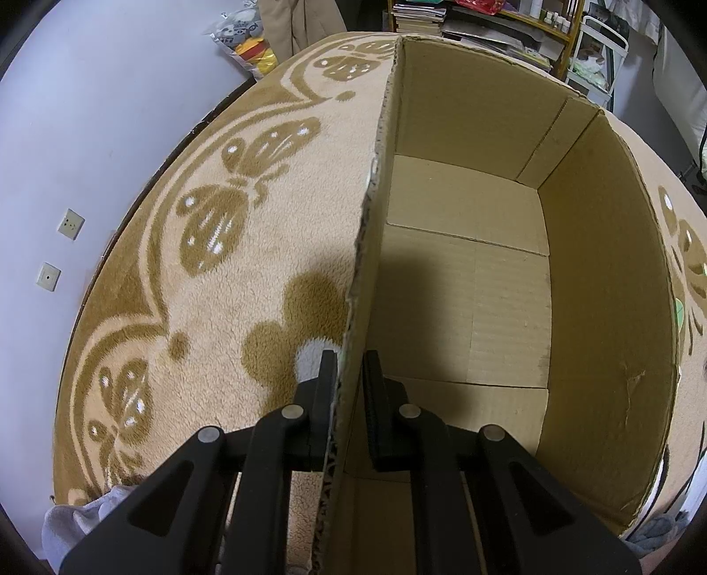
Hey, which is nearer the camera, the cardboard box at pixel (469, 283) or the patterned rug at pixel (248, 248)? The cardboard box
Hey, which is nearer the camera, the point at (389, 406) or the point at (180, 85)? The point at (389, 406)
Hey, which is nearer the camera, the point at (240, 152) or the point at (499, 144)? The point at (499, 144)
